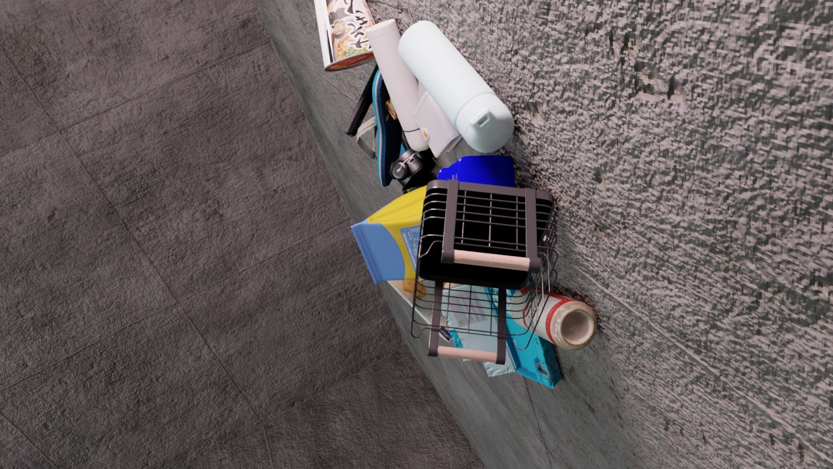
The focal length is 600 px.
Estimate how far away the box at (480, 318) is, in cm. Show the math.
Edge pixels: (452, 287), (553, 388)
Real size across the view ≈ 25.2 cm
Size in the image = √((553 - 452)² + (388 - 287)²) = 143 px
Depth = focal length × real size / size in the image = 600 × 25.2 / 143 = 105.7 cm
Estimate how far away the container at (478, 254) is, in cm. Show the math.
Edge pixels: (485, 184), (485, 362)
Real size across the view ≈ 23.0 cm
Size in the image = 362 - 184 = 178 px
Depth = focal length × real size / size in the image = 600 × 23.0 / 178 = 77.5 cm
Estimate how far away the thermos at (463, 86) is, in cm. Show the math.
Edge pixels: (406, 30), (504, 145)
Real size across the view ≈ 19.8 cm
Size in the image = √((504 - 406)² + (145 - 30)²) = 151 px
Depth = focal length × real size / size in the image = 600 × 19.8 / 151 = 78.7 cm
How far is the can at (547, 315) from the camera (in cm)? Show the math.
Edge pixels: (512, 296), (593, 337)
Real size across the view ≈ 13.1 cm
Size in the image = √((593 - 512)² + (337 - 296)²) = 91 px
Depth = focal length × real size / size in the image = 600 × 13.1 / 91 = 86.4 cm
